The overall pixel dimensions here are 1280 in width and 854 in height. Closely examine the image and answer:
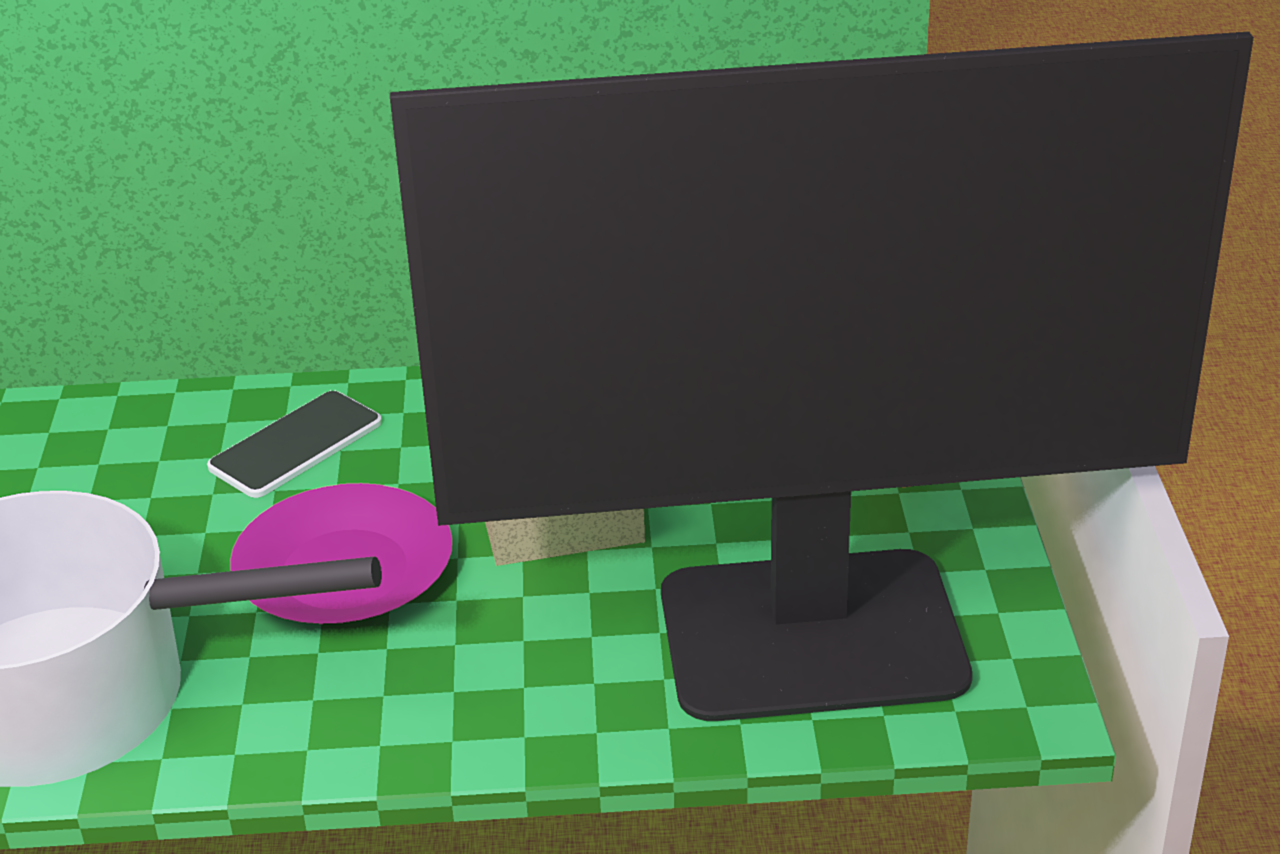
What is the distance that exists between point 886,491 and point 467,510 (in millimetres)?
414

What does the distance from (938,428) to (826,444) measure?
8.1 centimetres

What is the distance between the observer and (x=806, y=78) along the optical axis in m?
1.276

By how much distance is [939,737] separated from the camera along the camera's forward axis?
57.57 inches

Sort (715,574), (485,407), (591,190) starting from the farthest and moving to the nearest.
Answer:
(715,574) > (485,407) > (591,190)

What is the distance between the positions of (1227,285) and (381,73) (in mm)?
1786

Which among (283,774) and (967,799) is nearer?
(283,774)

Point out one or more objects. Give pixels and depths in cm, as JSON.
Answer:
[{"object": "monitor", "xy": [815, 316], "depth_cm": 138.0}, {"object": "phone", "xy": [294, 443], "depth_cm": 176.6}]

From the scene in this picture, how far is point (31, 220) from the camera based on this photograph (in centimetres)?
216.0

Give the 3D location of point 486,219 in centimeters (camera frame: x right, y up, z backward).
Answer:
(-9.9, 13.4, -131.2)

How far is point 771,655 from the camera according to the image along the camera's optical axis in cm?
152.4

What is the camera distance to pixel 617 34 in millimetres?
2072

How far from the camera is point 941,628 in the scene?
5.061 ft

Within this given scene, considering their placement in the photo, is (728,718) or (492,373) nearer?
(492,373)

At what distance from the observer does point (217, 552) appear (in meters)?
1.660

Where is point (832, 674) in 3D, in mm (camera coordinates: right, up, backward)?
(143, -183, -1505)

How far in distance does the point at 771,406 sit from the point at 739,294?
0.097 metres

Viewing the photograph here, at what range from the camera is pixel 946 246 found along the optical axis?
4.455ft
